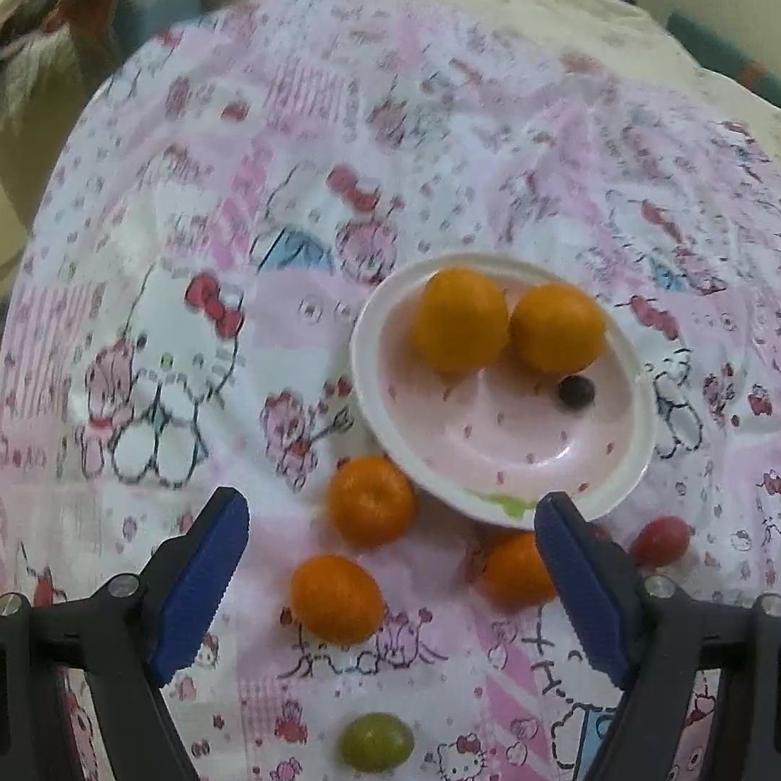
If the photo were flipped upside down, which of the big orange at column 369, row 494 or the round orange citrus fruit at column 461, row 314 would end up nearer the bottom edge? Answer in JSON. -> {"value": "the round orange citrus fruit"}
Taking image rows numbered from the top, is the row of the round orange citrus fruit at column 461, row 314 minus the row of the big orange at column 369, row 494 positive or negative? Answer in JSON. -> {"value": "negative"}
